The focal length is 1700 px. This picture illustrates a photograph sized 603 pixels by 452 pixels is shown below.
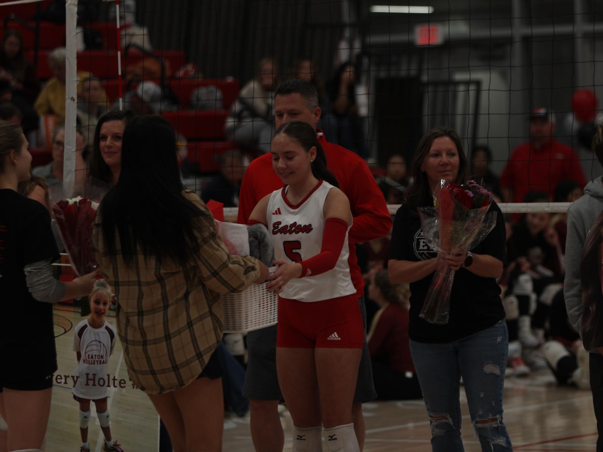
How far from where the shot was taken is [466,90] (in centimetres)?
1748

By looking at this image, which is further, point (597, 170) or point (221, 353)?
point (597, 170)

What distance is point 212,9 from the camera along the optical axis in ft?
88.5

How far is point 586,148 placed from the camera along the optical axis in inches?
895

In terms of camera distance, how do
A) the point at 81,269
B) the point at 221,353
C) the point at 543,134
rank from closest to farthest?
the point at 81,269 < the point at 221,353 < the point at 543,134

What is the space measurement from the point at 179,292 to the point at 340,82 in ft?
46.4

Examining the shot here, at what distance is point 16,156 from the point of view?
748cm

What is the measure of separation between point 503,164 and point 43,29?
7.24 metres

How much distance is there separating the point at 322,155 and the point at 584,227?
129cm

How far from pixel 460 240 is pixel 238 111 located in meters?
13.0

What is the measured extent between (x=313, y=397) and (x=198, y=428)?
3.82 feet

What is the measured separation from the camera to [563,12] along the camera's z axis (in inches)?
1083

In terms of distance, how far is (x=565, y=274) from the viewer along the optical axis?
26.6ft

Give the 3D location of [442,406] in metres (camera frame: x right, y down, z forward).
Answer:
(0.67, 0.85, 8.04)

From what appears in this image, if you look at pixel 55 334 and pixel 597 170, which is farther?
pixel 597 170

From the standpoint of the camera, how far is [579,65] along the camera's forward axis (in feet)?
89.9

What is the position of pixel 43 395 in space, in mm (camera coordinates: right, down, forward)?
(-1103, 725, 7261)

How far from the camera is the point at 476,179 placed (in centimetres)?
824

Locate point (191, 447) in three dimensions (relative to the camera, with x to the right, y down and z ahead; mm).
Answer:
(-436, 875, 6720)

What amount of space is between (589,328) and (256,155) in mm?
12161

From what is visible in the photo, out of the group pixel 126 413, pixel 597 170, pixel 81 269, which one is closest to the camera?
pixel 81 269

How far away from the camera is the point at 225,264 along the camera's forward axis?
650 centimetres

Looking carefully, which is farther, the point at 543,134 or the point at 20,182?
the point at 543,134
